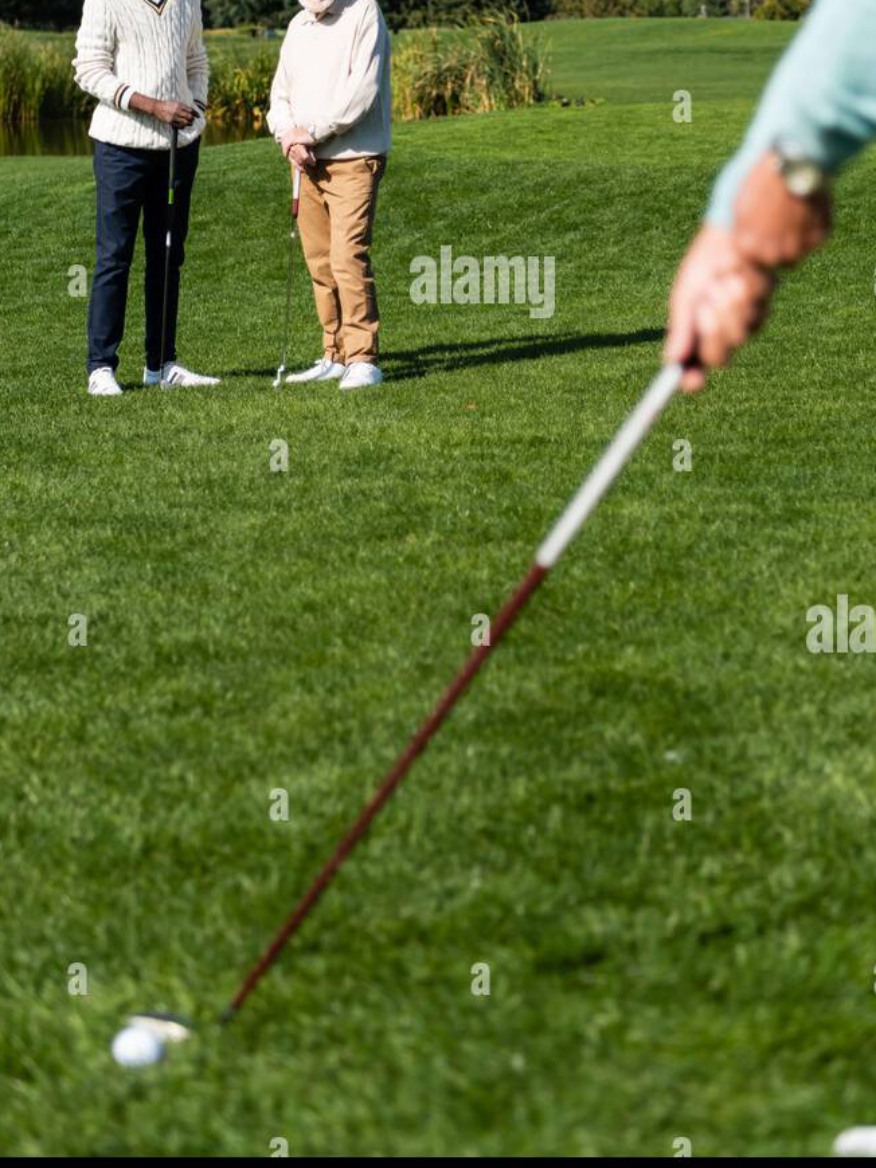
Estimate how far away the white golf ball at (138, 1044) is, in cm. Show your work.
Opposite edges: (110, 1048), (166, 1048)
Actual span ≈ 8.3 cm
Apparent span = 166 − 110 = 56 px
Focal length ≈ 1950 px
Distance from the camera = focal length × actual span / apparent span = 1950 × 8.3 / 56 = 289.0 cm
